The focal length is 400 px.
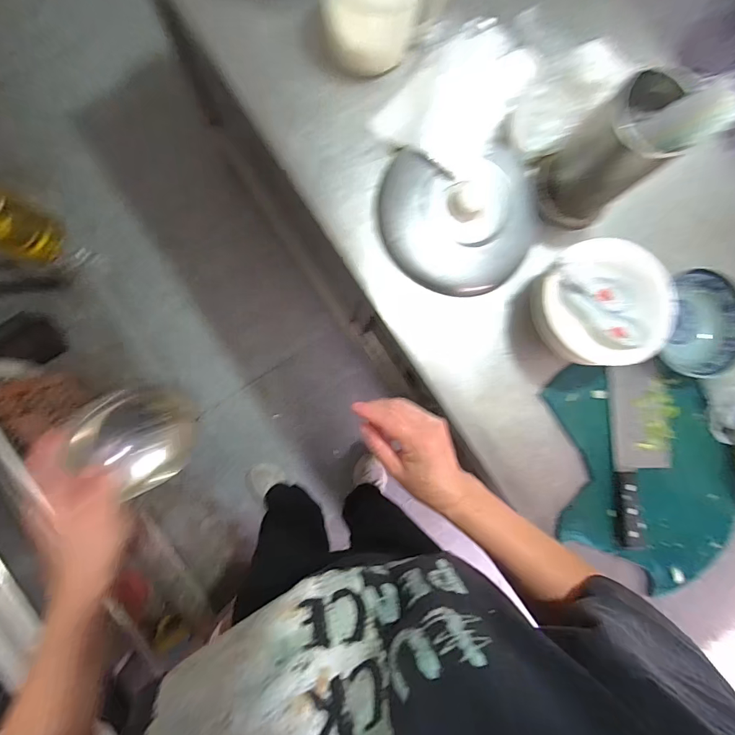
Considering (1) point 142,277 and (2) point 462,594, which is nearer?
(2) point 462,594

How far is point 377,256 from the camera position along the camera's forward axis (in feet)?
1.730

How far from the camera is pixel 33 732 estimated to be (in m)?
0.285

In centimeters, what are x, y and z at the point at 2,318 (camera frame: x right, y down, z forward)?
(-106.5, -14.0, 117.2)

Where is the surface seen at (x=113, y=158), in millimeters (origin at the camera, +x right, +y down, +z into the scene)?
(-788, -648, 1252)

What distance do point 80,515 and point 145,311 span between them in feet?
3.381

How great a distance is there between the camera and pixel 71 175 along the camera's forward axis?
4.308 feet

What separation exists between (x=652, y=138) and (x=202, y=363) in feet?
3.810

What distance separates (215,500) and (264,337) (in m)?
0.511

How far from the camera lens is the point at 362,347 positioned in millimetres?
1108

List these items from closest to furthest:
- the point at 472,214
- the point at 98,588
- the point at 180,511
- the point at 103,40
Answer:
the point at 98,588
the point at 472,214
the point at 180,511
the point at 103,40

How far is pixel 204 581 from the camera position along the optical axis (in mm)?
1161

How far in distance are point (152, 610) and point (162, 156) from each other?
4.314 ft

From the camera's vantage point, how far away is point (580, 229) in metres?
0.597

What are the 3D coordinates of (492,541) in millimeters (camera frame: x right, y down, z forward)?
(116, 162, 363)

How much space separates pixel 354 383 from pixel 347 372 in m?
0.038

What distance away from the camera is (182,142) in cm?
112.6

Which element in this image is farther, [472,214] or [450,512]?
[472,214]

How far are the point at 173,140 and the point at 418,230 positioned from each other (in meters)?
0.986

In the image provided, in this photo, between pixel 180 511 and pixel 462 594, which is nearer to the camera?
pixel 462 594

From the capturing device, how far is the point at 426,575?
11.06 inches

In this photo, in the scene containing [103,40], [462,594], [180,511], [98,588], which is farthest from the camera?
[103,40]

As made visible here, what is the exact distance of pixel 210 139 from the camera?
112.1cm
